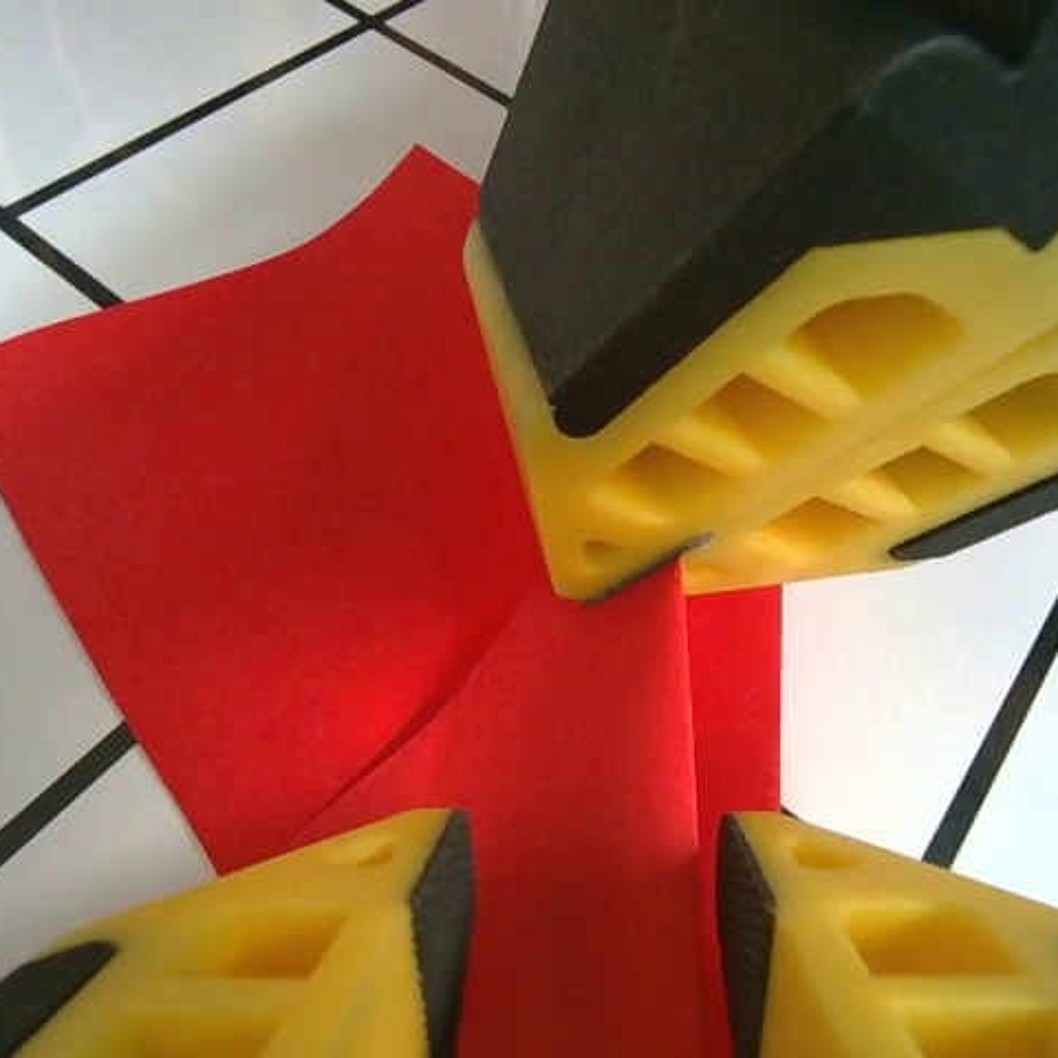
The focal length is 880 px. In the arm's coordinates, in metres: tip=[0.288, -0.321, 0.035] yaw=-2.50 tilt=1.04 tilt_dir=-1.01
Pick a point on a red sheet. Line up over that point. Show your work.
Red sheet: at (256, 474)
Going straight down, the gripper lands at: (575, 887)
Gap right in the picture ≈ -0.053 m
Gap up in the picture ≈ 0.064 m
Picture right, in the arm's axes = (cos(yaw), sin(yaw)) = (cos(-2.50), sin(-2.50)) = (-0.801, -0.598)
Picture up, in the arm's axes = (-sin(yaw), cos(yaw)) = (0.598, -0.801)
Move = gap right × picture right + gap up × picture up = -0.053 × (-0.801, -0.598) + 0.064 × (0.598, -0.801) = (0.081, -0.020) m
Goal = tip + move = (0.288, -0.321) + (0.081, -0.020) = (0.369, -0.341) m
Length of the move = √(0.081² + (-0.020)²) = 0.083 m
Lined up already (within 0.02 m)? 0.083 ≥ 0.02, so no
